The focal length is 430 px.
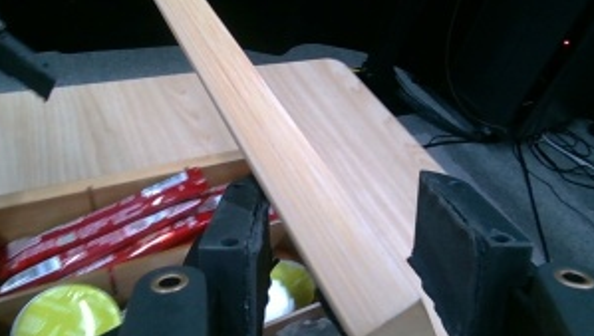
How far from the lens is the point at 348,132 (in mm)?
527

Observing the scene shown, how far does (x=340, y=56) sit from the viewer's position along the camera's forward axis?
1748 millimetres

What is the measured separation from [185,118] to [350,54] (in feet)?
4.561

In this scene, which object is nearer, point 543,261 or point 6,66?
point 6,66

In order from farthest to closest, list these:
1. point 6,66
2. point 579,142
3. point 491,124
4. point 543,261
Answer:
point 579,142, point 491,124, point 543,261, point 6,66

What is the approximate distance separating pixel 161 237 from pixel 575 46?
4.983ft

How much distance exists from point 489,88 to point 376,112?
3.913 feet

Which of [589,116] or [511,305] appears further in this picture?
[589,116]

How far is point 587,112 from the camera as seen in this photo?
1.894 meters

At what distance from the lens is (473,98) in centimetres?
163.9

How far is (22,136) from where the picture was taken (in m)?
0.426

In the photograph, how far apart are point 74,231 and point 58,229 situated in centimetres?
1.2

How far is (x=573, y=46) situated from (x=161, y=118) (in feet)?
4.628

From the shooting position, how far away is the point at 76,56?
137.0cm

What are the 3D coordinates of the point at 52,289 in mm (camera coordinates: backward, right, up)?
(-249, -140, -70)

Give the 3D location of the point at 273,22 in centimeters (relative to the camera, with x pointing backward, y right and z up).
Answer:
(-154.0, -8.3, 51.4)

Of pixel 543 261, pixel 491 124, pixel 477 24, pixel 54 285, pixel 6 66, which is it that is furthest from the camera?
pixel 491 124

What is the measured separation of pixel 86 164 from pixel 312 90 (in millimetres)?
291

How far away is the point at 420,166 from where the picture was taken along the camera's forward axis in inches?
19.90

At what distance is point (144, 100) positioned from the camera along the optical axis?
1.631 feet

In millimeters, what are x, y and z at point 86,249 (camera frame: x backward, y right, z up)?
(-289, -140, -54)

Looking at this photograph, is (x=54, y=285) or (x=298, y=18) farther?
(x=298, y=18)

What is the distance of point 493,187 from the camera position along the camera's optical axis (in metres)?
1.528
